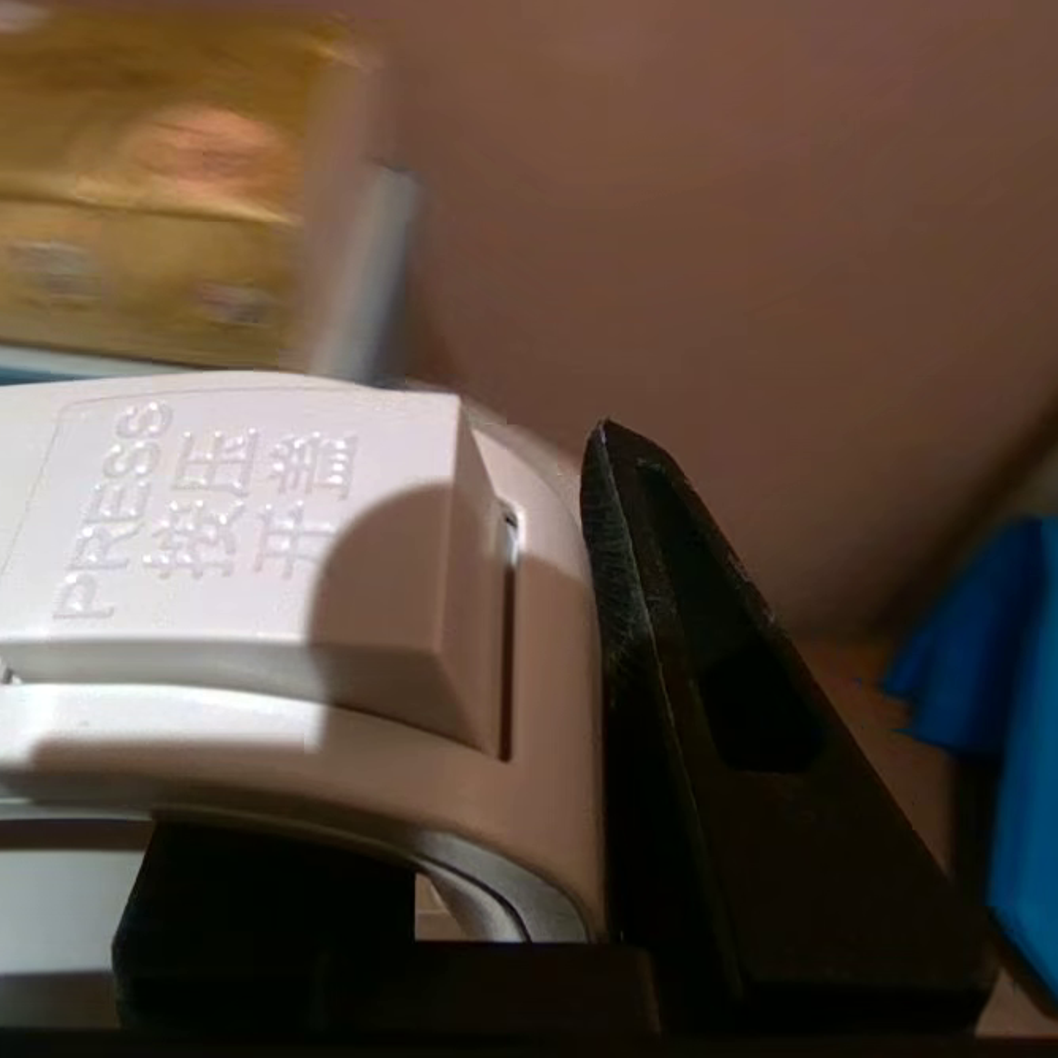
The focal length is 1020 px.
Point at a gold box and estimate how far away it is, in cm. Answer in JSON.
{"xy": [92, 176], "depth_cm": 26.2}
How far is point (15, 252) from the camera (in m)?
0.273
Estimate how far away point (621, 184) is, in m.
0.424
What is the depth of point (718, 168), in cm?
42.1
